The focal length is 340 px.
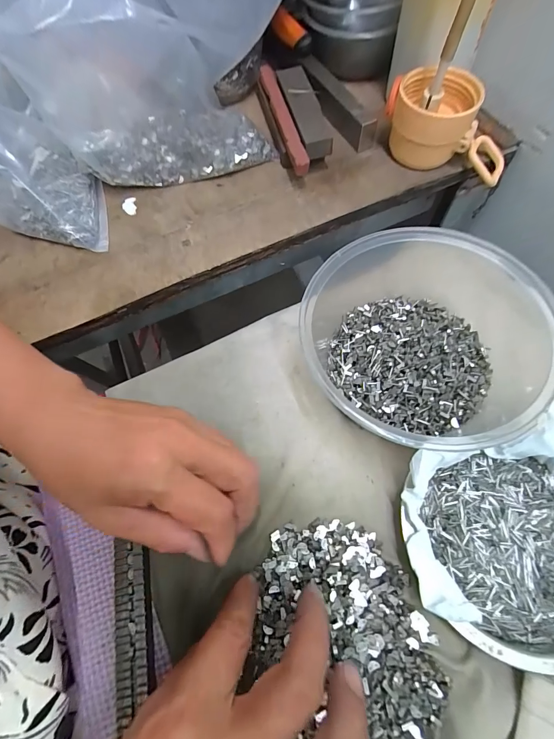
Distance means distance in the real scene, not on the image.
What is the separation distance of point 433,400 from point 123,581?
0.22 m

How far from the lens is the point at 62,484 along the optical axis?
0.16 metres

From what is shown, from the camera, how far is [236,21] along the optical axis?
9.31 inches

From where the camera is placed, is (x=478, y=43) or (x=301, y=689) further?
(x=478, y=43)

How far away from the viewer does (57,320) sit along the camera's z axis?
0.859 feet

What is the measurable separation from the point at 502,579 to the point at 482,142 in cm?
33.0

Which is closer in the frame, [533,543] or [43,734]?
[43,734]

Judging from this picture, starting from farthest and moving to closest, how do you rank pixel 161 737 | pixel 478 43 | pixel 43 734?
pixel 478 43 → pixel 43 734 → pixel 161 737

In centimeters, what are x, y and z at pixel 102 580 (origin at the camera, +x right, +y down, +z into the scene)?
(-11.0, 13.3, 21.4)

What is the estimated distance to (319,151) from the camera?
0.29 metres

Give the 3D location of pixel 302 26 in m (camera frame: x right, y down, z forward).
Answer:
(0.024, -0.324, 0.323)

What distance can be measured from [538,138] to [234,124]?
0.856 feet

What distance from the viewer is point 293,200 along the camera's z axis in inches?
11.67

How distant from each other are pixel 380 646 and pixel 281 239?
0.28 meters

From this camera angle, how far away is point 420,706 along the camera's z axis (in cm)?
17.3

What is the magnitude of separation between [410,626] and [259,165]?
0.36 m

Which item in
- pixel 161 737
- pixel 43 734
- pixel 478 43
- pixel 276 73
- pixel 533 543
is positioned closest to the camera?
pixel 161 737

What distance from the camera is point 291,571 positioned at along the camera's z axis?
0.666 ft

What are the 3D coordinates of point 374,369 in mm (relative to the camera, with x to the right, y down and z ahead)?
(67, 0, 233)

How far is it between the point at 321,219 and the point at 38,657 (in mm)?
328

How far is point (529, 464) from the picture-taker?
22.0cm

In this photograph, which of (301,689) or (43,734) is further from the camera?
(43,734)

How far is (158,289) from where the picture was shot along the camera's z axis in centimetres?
27.1
